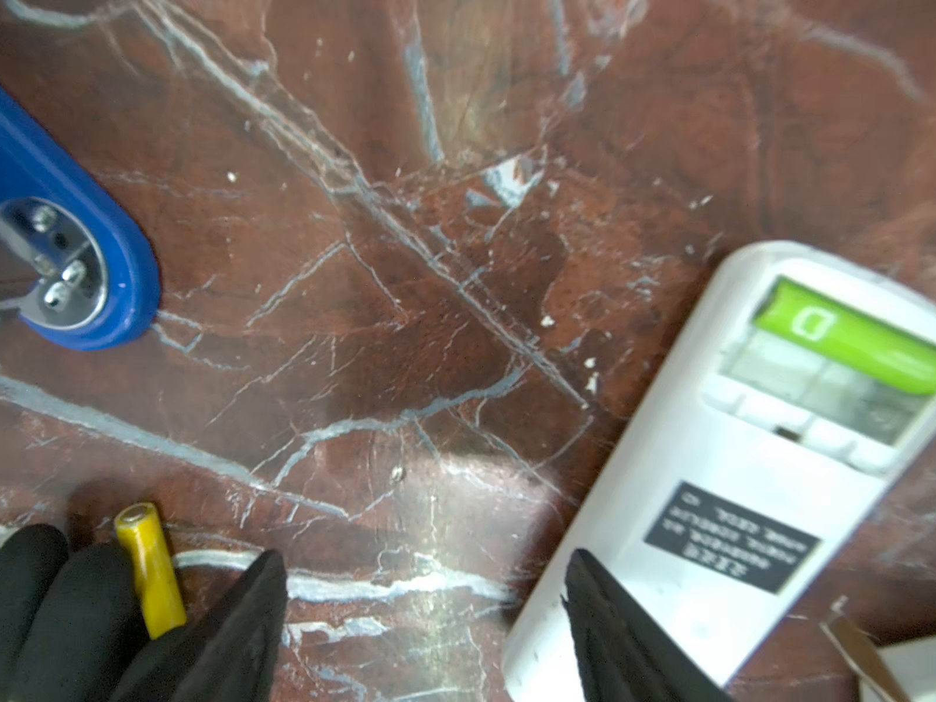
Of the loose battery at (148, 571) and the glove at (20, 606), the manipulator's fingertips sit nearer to the loose battery.
